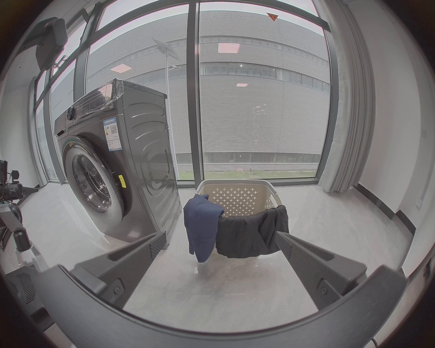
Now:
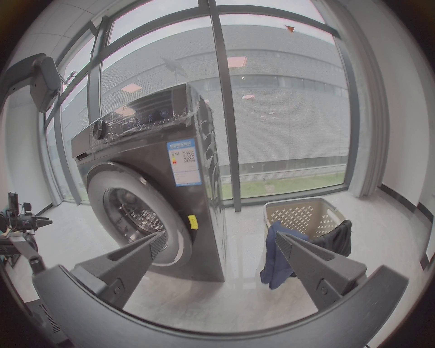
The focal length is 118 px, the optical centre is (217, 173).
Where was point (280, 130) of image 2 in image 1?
[246, 116]
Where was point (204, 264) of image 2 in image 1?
[141, 226]
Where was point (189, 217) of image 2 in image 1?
[119, 176]
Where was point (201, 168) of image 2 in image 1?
[121, 137]
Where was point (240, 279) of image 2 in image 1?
[180, 249]
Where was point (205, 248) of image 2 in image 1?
[136, 208]
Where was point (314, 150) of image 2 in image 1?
[282, 139]
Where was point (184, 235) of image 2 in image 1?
[117, 192]
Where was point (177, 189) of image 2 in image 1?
[110, 154]
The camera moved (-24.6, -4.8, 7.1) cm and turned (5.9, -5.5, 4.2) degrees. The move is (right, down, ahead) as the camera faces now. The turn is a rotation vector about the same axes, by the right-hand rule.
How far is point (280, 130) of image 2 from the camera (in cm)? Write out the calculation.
Match in image 1: (246, 116)
Lens distortion: too large to triangulate
Depth by eye ~ 95.0 cm
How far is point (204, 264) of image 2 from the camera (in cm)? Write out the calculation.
Match in image 1: (141, 226)
Lens distortion: too large to triangulate
Depth by eye ~ 41.4 cm
